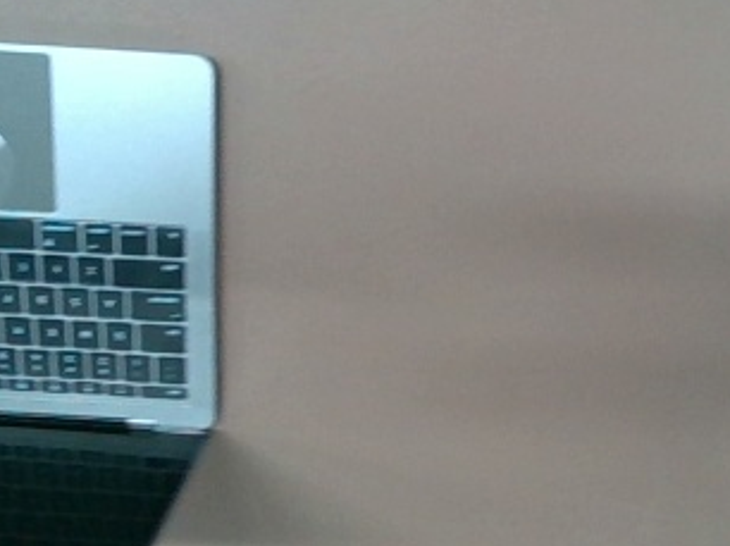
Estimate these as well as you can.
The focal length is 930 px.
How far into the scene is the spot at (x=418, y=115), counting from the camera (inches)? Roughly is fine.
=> I'd say 19 in.
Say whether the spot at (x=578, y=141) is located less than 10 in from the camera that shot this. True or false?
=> false
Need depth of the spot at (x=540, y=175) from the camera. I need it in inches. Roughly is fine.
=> It's roughly 20 in from the lens.
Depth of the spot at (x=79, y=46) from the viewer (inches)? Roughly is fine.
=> I'd estimate 20 in.
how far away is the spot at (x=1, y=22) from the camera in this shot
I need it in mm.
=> Approximately 502 mm.
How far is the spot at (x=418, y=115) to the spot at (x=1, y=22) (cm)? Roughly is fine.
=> Around 22 cm, point to point.
